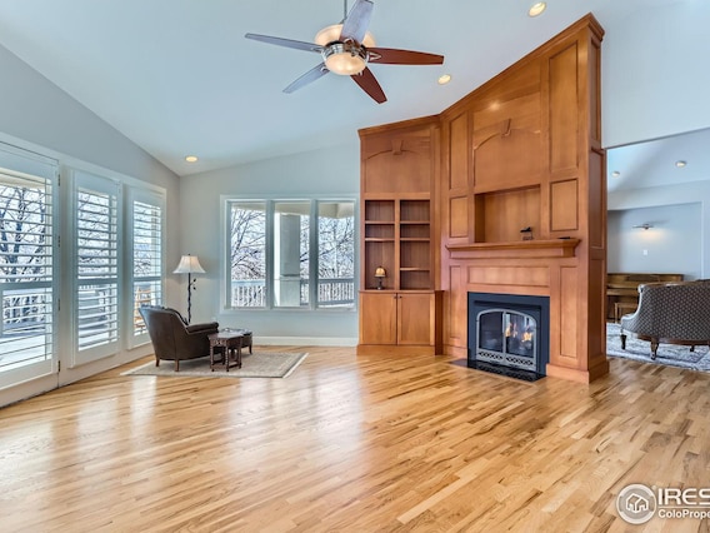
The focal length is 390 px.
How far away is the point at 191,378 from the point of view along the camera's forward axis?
14.8 ft

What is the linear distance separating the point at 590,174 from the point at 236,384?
4.49m

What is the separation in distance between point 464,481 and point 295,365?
3088mm

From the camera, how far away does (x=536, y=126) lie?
180 inches

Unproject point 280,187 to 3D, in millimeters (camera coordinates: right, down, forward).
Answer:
(-1225, -1316, 6461)

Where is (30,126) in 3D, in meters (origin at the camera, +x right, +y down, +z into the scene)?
(-3.14, -1.35, 3.87)

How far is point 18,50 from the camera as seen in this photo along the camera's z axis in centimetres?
359

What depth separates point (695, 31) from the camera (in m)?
3.75

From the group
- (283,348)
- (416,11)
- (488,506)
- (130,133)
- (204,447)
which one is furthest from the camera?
(283,348)

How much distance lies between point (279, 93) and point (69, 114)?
226 centimetres

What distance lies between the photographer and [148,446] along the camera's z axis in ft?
9.24

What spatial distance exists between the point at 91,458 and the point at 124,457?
21cm

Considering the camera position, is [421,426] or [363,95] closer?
[421,426]

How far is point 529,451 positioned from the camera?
2.62m

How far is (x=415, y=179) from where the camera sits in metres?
5.82

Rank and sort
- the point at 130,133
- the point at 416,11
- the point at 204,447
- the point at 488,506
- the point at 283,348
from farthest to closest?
the point at 283,348, the point at 130,133, the point at 416,11, the point at 204,447, the point at 488,506

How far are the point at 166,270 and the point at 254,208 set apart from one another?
5.49 ft

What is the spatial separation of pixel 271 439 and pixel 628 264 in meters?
9.39

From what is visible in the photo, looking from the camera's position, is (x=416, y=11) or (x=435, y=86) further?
(x=435, y=86)

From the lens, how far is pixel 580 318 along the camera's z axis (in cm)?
415

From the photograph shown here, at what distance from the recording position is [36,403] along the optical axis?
12.4ft

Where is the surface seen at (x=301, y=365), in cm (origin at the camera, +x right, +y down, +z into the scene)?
(-68, 129, 504)

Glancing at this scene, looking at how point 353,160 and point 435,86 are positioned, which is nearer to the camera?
point 435,86
